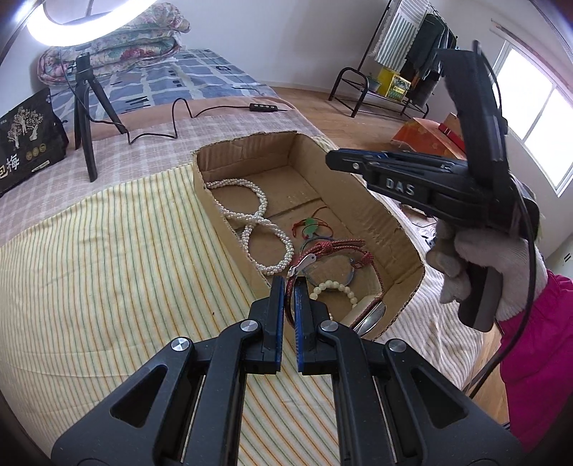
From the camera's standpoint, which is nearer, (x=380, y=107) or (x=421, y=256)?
(x=421, y=256)

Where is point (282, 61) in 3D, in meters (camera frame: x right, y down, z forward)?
(-0.040, -1.325, 1.409)

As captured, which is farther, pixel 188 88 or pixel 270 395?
pixel 188 88

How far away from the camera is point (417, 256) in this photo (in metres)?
0.223

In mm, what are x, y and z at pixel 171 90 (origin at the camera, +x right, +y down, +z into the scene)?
(-342, -404, 496)

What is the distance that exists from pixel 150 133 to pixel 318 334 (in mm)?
401

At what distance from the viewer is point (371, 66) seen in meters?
1.567

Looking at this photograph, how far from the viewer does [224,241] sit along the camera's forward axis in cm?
22.1

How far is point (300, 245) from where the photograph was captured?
0.257 m

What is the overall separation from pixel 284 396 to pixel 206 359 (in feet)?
0.468

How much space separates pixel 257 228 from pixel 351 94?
2.263 meters

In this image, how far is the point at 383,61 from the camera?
1.335 m

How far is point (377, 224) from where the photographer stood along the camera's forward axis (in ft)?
0.869

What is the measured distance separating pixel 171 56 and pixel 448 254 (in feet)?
3.860

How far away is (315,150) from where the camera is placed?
299 millimetres

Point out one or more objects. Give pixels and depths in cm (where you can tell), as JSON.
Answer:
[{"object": "pearl rope necklace", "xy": [256, 222]}, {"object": "wristwatch", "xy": [337, 249]}, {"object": "cream bead bracelet", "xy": [333, 286]}, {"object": "striped yellow cloth", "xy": [107, 251], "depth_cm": 18.3}, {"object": "open cardboard box", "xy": [229, 220]}]

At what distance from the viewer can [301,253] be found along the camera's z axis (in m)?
0.242

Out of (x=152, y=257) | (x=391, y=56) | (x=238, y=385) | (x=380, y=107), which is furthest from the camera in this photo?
(x=380, y=107)
